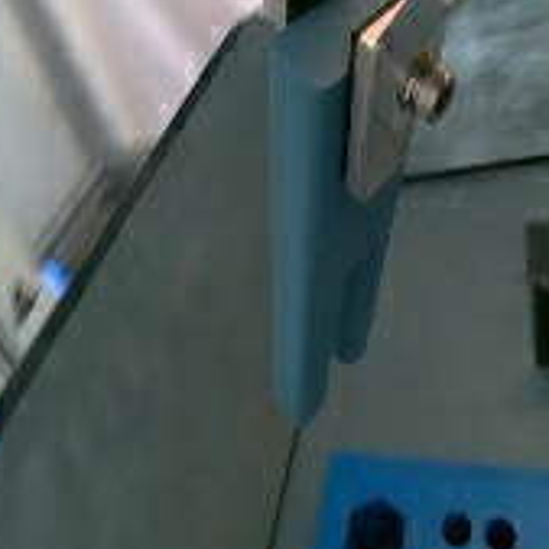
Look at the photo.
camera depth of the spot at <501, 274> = 502 mm.
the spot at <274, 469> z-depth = 449 mm.
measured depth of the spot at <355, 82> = 123 mm.
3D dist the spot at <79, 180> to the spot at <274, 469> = 787 mm.
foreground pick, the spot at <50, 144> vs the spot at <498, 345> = The spot at <498, 345>.
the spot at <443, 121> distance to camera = 615 mm.
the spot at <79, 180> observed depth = 1068 mm.
